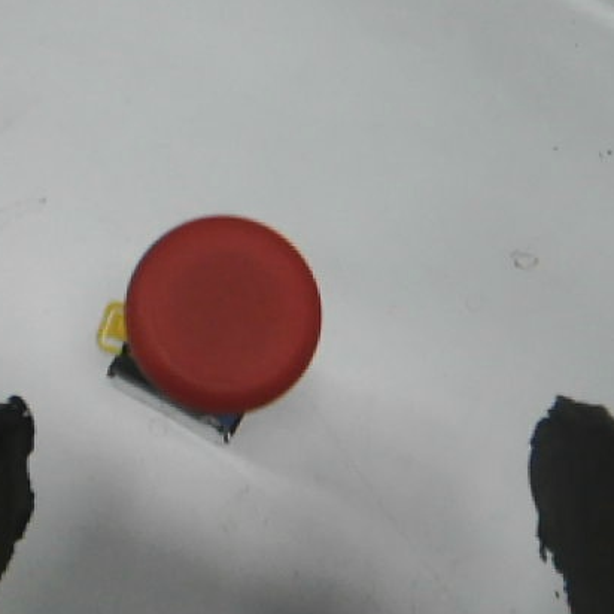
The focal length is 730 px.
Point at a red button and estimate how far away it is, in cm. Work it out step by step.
Pixel: (224, 309)
Opposite edges: (222, 216), (222, 413)
Size in the image = 413 - 216 = 197 px
True size ~ 3.8 cm
Depth = focal length * true size / size in the image = 730 * 3.8 / 197 = 14.1 cm
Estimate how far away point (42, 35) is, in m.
0.23
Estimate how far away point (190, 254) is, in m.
0.14
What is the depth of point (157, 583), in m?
0.19
